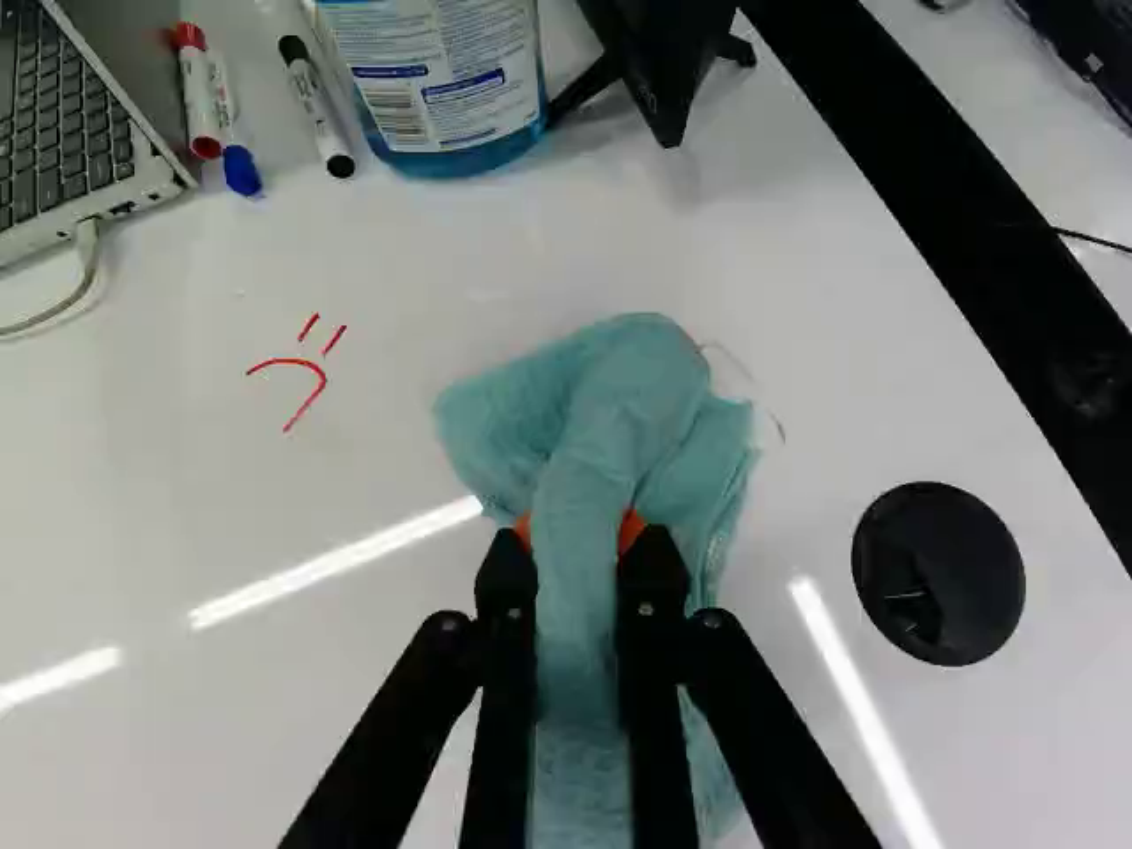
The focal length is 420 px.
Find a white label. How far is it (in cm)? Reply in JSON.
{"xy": [444, 80], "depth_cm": 21.0}
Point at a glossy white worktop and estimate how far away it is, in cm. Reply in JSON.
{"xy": [179, 497], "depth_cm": 22.6}
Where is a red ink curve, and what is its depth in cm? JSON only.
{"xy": [322, 379], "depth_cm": 24.1}
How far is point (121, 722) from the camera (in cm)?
20.2
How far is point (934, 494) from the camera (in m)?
0.223
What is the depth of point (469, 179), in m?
0.269
